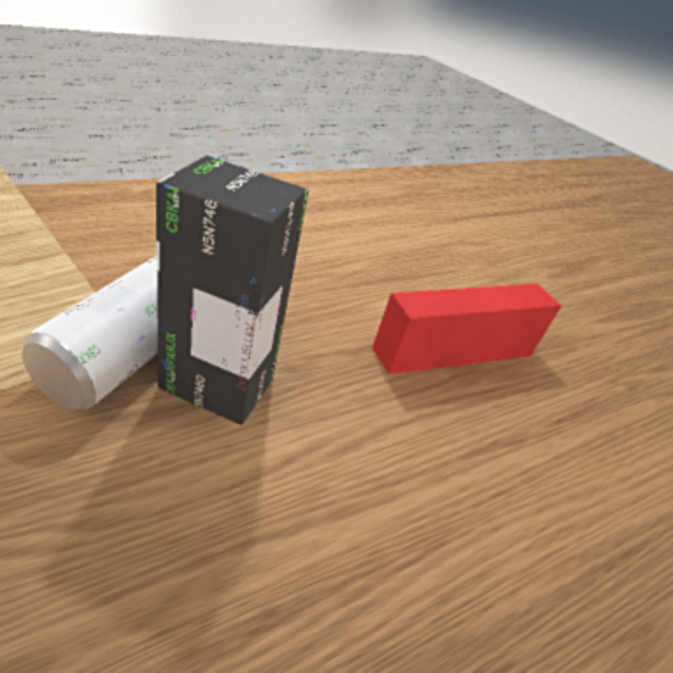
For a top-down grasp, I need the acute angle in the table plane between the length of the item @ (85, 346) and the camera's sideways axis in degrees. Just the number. 66
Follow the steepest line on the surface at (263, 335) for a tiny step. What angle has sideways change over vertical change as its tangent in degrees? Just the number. 0
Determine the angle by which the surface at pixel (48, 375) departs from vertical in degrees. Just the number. 0
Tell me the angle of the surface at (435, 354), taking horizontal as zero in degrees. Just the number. 90
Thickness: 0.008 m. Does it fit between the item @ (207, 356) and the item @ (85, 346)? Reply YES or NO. NO
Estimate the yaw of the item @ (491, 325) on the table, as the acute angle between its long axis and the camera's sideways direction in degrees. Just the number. 22
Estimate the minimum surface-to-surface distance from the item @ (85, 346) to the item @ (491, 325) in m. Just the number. 0.118
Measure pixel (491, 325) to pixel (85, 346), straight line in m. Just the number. 0.274
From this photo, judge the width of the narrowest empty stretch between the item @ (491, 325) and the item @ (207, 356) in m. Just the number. 0.086
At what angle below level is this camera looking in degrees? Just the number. 38
